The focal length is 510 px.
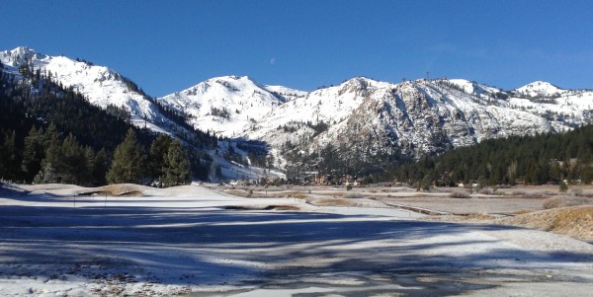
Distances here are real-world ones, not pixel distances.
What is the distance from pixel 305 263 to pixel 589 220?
20726 mm

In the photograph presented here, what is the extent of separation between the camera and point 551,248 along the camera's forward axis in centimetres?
2166

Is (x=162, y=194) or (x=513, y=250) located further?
(x=162, y=194)

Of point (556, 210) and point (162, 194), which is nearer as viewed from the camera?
point (556, 210)

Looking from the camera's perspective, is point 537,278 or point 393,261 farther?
point 393,261

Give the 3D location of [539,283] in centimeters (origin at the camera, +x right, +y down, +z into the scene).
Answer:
(716, 399, 1511)

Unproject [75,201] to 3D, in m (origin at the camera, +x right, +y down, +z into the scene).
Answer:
(-22.55, 5.45, 52.31)

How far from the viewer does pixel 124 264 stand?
49.4ft

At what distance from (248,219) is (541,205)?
48937 mm

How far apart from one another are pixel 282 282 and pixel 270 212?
30.1m

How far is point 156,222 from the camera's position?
3247 cm

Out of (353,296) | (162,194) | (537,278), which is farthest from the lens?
(162,194)

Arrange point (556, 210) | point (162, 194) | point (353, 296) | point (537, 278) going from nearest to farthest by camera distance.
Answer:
point (353, 296)
point (537, 278)
point (556, 210)
point (162, 194)

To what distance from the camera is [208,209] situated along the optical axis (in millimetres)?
46656

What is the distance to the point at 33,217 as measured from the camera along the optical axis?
30.8 metres

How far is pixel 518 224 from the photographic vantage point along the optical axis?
32.9m

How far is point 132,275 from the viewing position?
45.7ft

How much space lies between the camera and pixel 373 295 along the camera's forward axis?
13.0 m

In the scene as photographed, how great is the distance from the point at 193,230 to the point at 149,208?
65.0ft

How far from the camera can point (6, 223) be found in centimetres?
2655

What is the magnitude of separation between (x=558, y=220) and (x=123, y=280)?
2793cm

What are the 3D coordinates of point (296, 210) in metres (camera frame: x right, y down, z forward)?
(-0.05, 6.00, 49.38)

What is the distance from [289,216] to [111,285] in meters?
26.8
